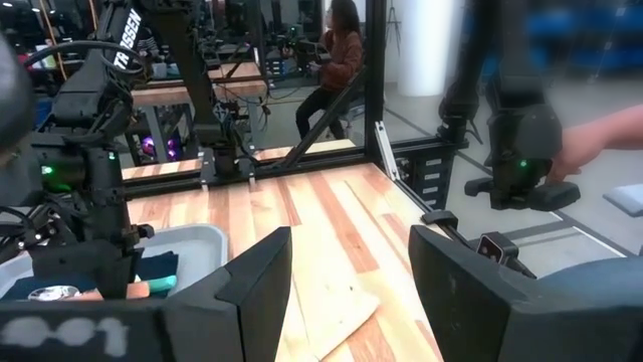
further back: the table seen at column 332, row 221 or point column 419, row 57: Point column 419, row 57
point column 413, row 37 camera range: 164.3 inches
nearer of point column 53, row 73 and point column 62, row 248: Point column 62, row 248
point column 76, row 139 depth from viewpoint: 13.9 inches
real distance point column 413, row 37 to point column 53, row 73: 167.9 inches
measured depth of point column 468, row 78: 30.1 inches
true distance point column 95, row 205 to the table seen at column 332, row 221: 14.6 inches
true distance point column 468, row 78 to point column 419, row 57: 152.7 inches
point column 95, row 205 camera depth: 14.5 inches
